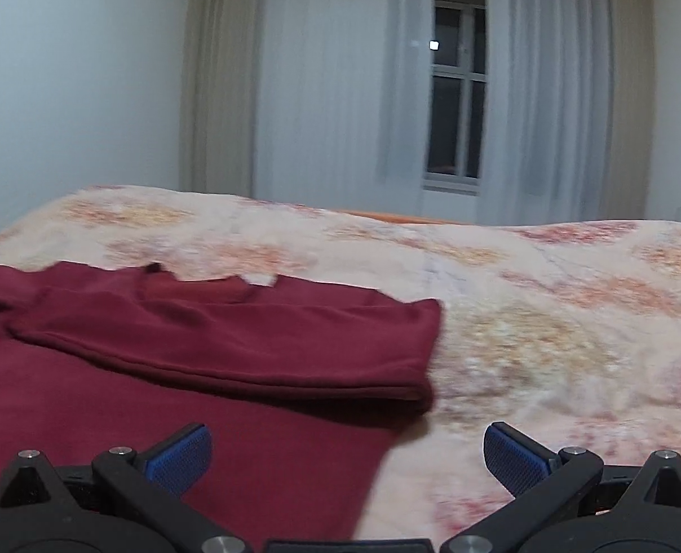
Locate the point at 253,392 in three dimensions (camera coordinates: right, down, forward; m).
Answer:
(-0.053, 0.069, 0.246)

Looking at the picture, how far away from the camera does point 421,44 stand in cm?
240.8

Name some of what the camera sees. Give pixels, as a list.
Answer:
- curtained window [455, 106]

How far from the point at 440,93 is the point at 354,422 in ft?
11.352

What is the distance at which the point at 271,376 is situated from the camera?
0.820 feet

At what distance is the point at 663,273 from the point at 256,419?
0.665 m

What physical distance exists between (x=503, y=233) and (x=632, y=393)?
541 mm

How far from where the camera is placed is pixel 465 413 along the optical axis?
0.259 metres

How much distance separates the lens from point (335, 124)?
8.683 ft

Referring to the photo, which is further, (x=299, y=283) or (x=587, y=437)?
(x=299, y=283)

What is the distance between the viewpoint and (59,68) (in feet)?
4.987

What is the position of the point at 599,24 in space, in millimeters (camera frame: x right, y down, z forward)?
(1699, -1762, 2063)

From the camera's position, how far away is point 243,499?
16.6 cm

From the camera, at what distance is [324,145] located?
2.693m

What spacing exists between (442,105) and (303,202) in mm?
1480

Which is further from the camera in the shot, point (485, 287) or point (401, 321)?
point (485, 287)

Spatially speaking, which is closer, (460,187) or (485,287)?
(485,287)

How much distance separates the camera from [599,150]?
2.318m
